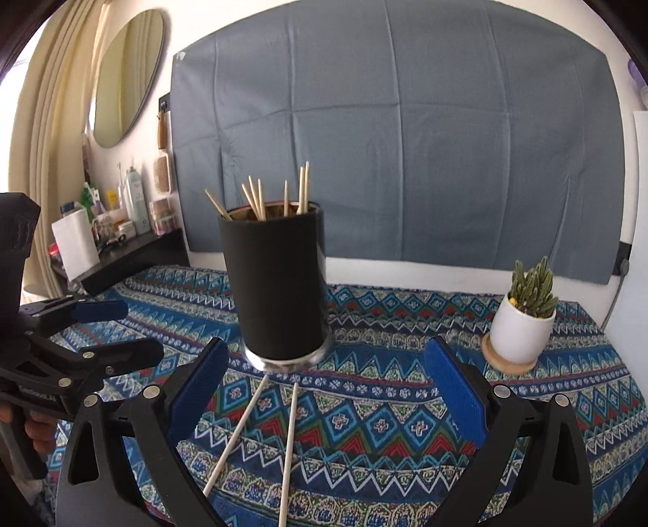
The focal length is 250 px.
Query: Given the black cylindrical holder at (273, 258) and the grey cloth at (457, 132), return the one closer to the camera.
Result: black cylindrical holder
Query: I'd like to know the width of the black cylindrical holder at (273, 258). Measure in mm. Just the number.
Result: 95
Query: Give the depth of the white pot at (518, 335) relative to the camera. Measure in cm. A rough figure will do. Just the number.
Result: 20
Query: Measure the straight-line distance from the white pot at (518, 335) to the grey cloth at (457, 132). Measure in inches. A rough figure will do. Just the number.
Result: 14
